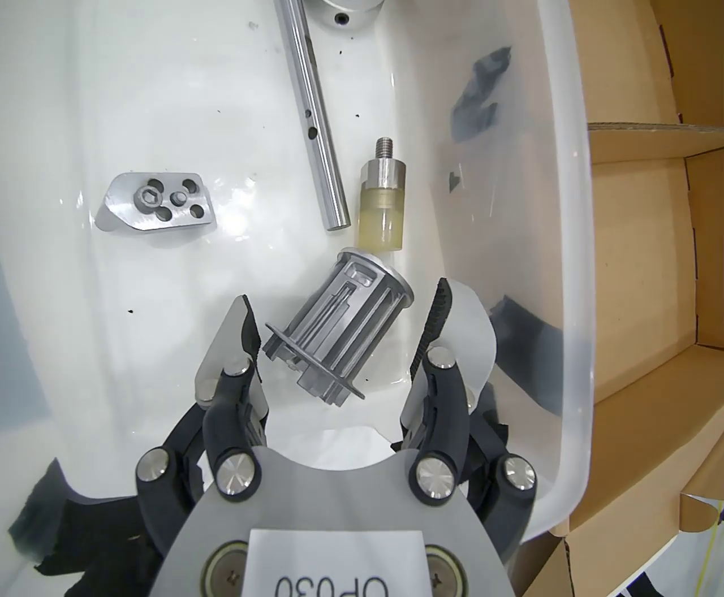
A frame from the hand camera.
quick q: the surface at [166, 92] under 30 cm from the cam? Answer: yes
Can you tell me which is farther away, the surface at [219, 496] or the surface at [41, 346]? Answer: the surface at [41, 346]
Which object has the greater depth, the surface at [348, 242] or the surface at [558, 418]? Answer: the surface at [348, 242]
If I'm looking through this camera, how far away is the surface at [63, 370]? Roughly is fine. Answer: approximately 13 cm
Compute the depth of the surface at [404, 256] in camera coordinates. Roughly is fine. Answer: approximately 16 cm
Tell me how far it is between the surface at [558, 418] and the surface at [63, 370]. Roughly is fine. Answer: approximately 21 cm
